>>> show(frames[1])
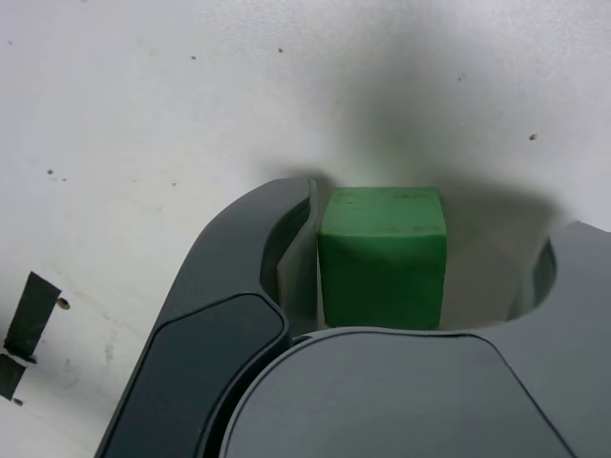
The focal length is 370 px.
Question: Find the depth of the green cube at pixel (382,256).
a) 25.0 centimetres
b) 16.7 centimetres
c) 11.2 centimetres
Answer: c

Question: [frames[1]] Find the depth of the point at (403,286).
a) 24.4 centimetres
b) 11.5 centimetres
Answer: b

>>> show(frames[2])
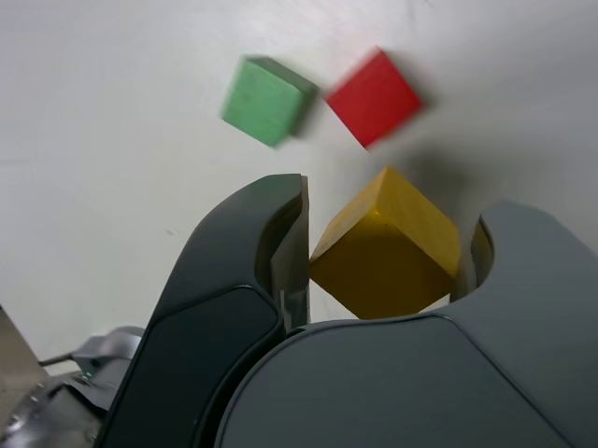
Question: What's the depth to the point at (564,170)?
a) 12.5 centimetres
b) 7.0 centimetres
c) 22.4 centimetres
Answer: c

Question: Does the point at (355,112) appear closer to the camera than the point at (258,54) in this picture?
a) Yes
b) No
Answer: a

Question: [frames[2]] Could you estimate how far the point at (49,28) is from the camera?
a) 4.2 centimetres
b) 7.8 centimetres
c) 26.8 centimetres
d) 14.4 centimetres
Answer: c

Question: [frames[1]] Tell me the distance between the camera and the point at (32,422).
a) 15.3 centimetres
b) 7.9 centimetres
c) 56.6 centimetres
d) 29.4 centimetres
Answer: d

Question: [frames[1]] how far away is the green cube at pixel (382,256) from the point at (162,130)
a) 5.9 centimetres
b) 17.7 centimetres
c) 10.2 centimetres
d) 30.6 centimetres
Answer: c

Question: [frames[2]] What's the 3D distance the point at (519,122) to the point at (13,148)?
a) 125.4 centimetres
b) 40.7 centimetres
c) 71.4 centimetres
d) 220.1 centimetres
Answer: b

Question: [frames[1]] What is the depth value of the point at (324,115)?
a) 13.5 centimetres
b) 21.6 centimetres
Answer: a

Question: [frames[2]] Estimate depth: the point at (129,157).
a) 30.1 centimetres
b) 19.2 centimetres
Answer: a

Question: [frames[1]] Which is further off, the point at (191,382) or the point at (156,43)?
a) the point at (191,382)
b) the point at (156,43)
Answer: b

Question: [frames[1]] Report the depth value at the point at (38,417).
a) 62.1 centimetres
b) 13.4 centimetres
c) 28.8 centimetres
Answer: c

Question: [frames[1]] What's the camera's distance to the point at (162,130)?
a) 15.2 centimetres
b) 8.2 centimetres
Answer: a

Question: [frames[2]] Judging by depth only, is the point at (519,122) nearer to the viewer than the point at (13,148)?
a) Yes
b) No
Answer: a

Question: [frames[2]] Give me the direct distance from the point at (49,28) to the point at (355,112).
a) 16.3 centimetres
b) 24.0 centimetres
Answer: b

